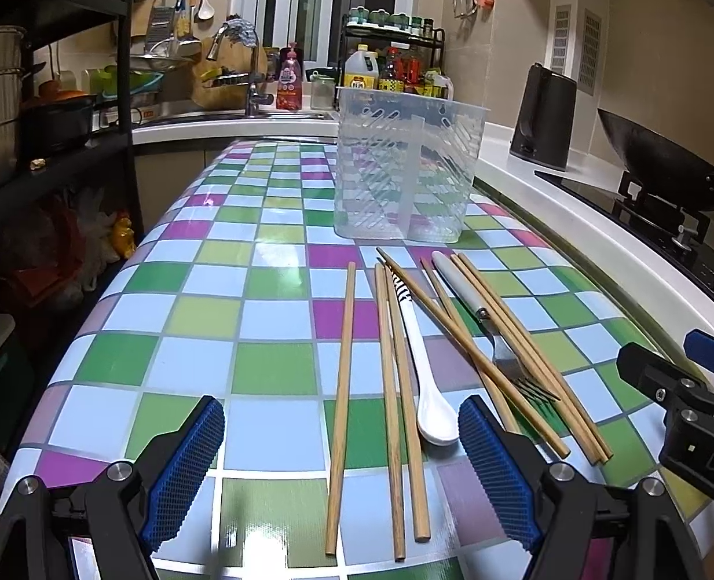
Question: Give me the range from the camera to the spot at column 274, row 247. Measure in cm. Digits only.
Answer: 33.6

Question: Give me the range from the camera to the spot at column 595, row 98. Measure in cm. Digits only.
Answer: 85.3

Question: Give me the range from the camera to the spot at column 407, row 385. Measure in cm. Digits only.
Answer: 19.7

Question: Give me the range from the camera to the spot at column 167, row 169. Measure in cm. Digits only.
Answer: 85.9

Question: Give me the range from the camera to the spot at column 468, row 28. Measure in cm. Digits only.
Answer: 98.4

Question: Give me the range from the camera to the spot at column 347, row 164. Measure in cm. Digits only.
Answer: 33.5

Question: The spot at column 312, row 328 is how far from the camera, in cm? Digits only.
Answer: 24.0

